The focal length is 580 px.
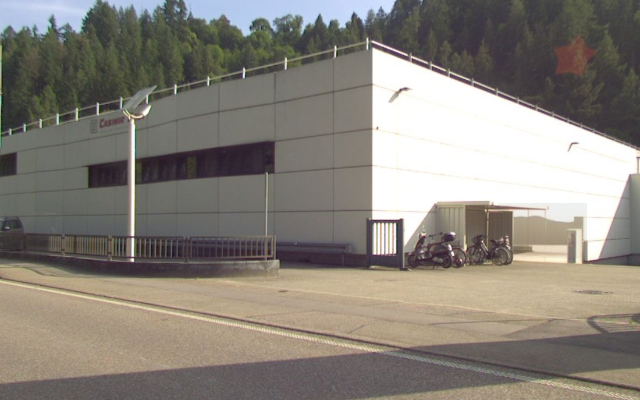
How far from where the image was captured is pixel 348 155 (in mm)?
19946

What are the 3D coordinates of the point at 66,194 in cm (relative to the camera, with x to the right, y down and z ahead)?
(-1478, -29, 3408)

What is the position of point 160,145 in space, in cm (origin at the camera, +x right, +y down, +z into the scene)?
(-743, -250, 2728)

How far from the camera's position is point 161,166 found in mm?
27929

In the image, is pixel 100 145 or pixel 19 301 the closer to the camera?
pixel 19 301

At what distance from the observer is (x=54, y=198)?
114ft

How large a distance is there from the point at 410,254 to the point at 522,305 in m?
10.3

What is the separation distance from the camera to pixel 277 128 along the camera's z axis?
2235 centimetres

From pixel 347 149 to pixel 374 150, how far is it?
1037 millimetres

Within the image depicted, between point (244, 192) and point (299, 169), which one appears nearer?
point (299, 169)

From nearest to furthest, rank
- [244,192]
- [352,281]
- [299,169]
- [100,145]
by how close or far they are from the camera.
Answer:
[352,281] < [299,169] < [244,192] < [100,145]

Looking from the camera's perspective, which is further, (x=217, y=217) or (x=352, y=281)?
(x=217, y=217)

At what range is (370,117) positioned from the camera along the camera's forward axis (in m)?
19.3

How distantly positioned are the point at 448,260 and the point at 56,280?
11.6 m

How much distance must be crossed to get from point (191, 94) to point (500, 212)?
14.4 m

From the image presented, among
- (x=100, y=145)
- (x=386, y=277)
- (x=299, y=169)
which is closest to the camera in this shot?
(x=386, y=277)

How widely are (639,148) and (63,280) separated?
4826 centimetres

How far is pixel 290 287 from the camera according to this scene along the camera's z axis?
38.7 ft

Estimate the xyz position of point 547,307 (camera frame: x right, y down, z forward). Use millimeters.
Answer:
(3546, 1620, 8981)

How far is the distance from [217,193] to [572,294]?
15882 millimetres

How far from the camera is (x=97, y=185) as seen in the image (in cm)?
3194

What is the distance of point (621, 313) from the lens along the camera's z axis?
8288 millimetres

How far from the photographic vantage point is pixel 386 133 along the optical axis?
1991 cm
